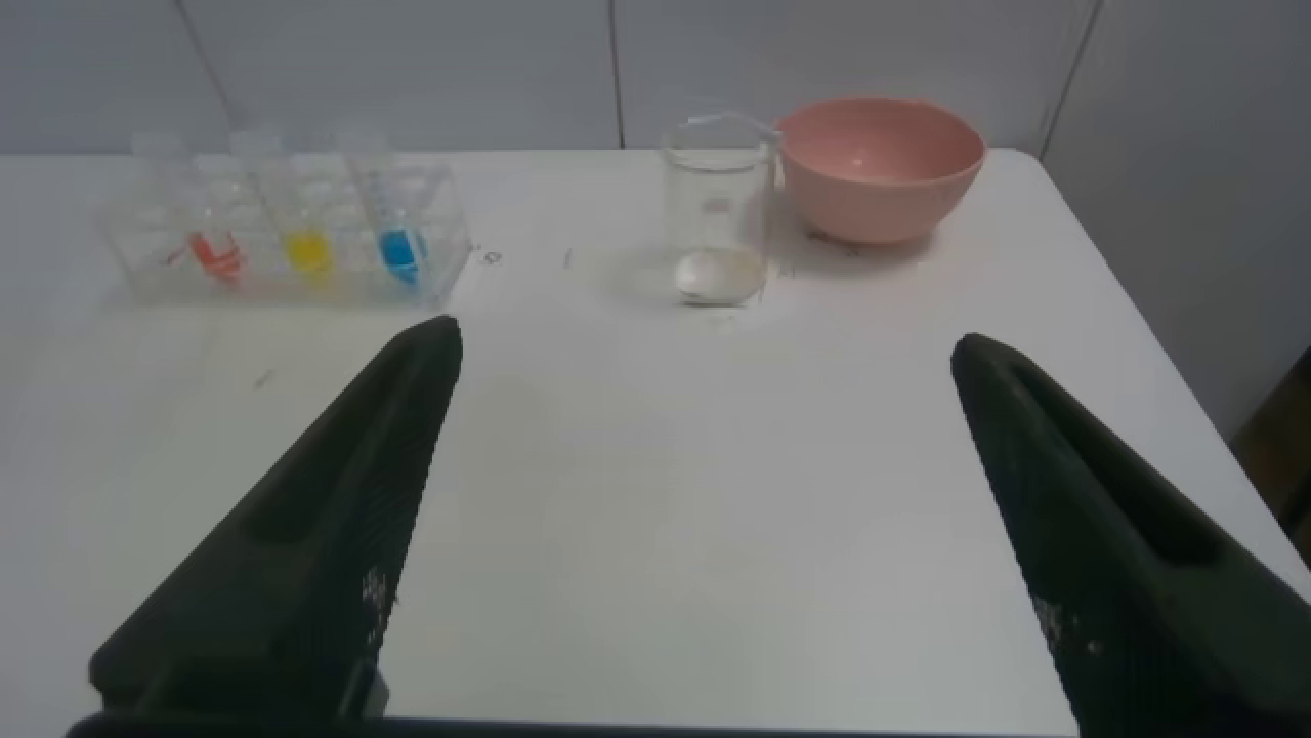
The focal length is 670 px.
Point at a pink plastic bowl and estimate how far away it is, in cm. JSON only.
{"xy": [881, 154], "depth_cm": 54.9}
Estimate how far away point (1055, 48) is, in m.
0.557
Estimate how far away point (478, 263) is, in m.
0.528
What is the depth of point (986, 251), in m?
0.499
